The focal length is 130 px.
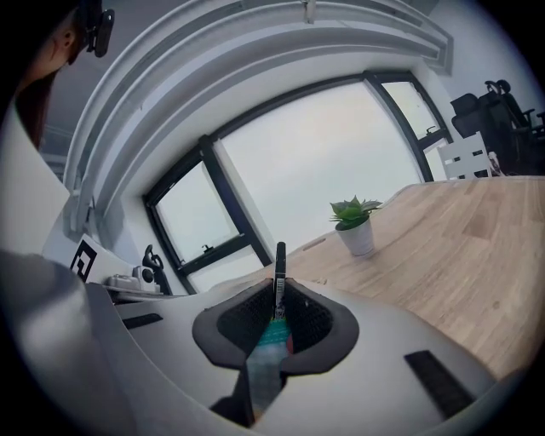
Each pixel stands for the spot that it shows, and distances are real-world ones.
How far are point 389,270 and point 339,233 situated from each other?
0.168 meters

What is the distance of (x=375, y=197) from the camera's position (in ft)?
2.936

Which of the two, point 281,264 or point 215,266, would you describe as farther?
point 215,266

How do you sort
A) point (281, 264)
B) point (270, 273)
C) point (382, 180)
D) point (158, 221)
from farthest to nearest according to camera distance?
point (158, 221) → point (382, 180) → point (270, 273) → point (281, 264)

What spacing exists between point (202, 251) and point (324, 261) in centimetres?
108.0

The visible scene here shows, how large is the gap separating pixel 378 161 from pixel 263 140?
3.150 ft

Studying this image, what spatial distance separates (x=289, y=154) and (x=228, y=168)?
48.1 cm

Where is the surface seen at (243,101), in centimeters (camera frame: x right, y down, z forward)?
(-25.5, -84.2, 72.5)

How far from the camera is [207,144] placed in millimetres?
849

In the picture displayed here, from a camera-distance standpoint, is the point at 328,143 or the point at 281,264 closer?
the point at 281,264

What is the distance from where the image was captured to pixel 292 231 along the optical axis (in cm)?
98.0

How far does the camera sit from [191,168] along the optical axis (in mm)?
933

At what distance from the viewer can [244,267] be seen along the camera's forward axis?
101.1 centimetres

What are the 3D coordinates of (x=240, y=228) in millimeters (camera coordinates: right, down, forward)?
(-272, 78, 903)

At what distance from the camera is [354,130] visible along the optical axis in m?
0.847

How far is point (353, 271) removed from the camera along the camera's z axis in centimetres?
29.7

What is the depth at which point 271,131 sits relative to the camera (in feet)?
2.957

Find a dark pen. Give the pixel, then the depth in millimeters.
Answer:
(278, 266), 117 millimeters
